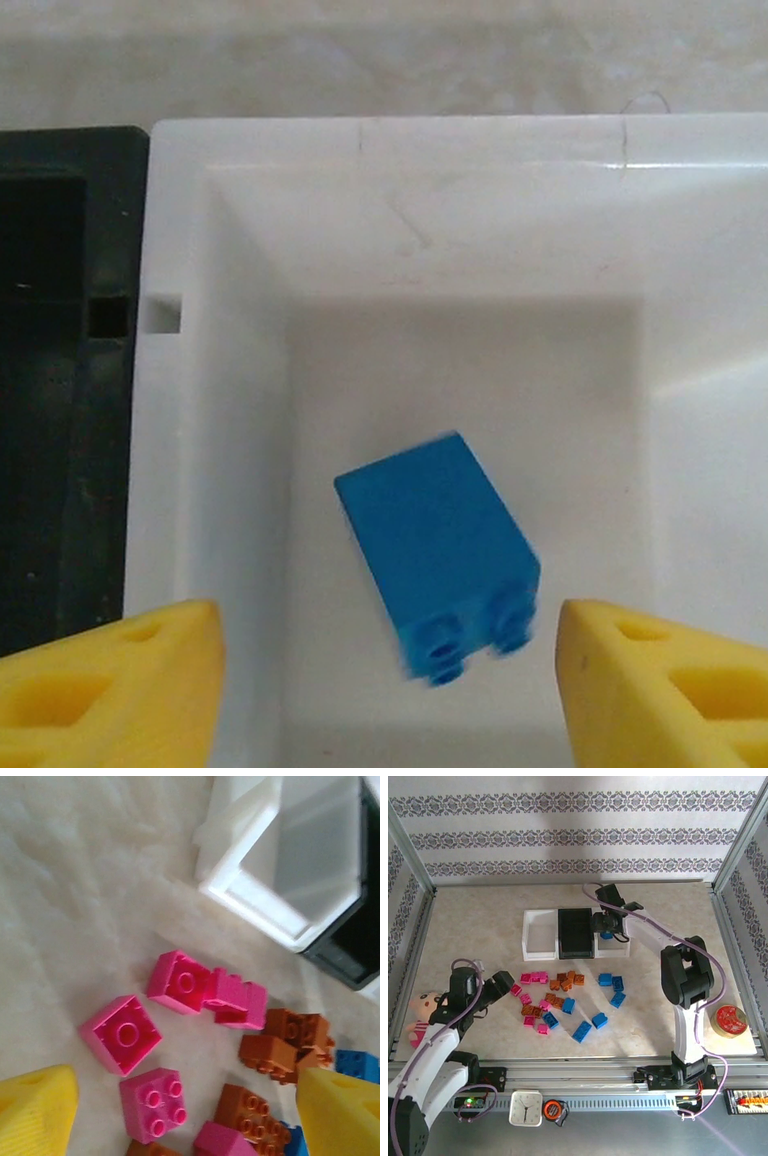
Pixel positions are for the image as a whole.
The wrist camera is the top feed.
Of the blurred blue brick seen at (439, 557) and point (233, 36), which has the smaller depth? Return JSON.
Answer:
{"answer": "blurred blue brick seen at (439, 557)"}
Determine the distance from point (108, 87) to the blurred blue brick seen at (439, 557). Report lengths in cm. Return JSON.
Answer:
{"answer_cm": 17.6}
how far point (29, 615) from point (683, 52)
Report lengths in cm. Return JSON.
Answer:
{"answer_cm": 25.0}
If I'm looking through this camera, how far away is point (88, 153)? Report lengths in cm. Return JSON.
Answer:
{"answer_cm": 11.2}
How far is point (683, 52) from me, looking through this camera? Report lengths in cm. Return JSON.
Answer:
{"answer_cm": 19.1}
